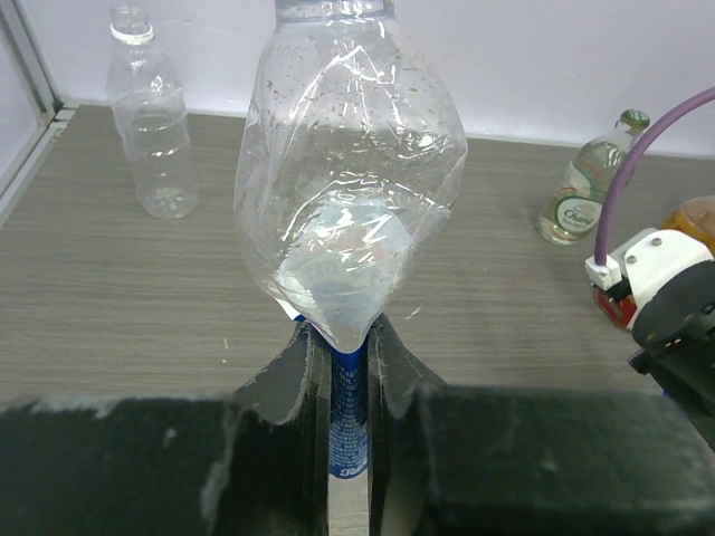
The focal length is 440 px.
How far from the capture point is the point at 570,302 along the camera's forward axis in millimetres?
487

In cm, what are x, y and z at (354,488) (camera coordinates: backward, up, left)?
(-33.6, -16.8, 0.3)

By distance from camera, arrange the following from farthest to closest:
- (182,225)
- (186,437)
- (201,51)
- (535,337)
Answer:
(201,51)
(182,225)
(535,337)
(186,437)

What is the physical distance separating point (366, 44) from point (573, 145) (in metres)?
0.716

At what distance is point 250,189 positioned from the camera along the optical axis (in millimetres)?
106

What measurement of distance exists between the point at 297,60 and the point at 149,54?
33.4 centimetres

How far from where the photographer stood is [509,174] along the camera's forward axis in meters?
0.624

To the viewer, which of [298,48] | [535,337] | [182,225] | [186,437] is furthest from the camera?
[182,225]

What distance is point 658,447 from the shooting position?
0.032 m

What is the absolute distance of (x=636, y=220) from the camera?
59.9cm

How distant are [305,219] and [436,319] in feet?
1.191

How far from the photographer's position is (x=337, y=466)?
0.424 feet

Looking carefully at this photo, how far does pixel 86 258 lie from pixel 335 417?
16.29 inches

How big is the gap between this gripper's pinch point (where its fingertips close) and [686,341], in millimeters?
165

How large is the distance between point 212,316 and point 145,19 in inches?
10.08

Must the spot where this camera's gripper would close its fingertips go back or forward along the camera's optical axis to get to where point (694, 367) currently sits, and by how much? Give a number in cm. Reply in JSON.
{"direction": "forward", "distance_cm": 5.6}

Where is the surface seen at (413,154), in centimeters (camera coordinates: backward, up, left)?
(-10.4, 2.8, -1.3)

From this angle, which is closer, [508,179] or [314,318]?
[314,318]

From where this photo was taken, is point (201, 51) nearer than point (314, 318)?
No

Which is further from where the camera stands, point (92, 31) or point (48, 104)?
point (48, 104)

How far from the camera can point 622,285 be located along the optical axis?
0.292 metres

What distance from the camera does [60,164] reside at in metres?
0.513

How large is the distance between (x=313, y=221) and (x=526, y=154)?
644 millimetres

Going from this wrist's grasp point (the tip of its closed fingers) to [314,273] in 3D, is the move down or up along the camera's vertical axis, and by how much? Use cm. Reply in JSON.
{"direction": "up", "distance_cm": 1.8}

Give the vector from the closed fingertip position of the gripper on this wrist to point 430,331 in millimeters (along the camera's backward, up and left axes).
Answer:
(-288, -42, -75)

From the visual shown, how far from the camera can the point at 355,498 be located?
0.332 m

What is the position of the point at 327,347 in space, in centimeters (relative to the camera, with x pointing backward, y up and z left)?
(-11.4, -2.0, 0.8)
